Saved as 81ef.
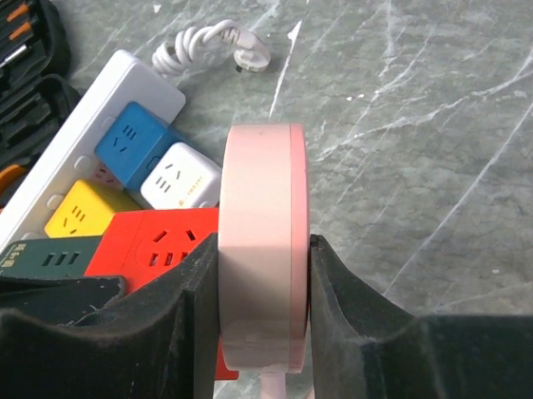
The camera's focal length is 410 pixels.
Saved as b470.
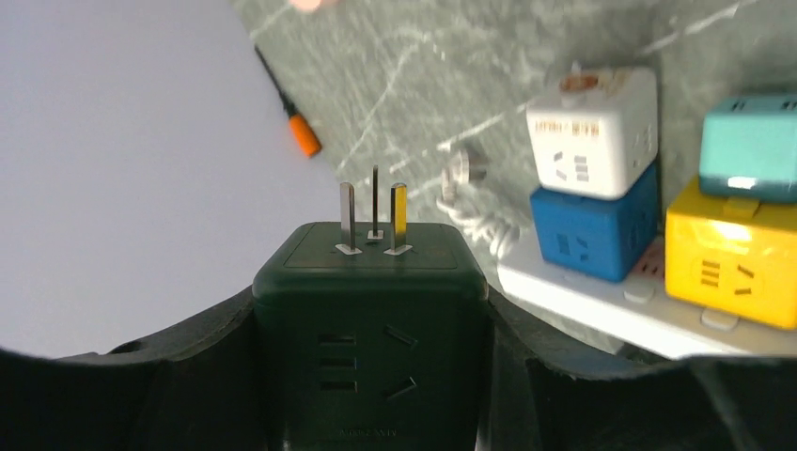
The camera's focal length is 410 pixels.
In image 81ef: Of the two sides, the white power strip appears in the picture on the left.
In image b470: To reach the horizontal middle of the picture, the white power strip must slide left.
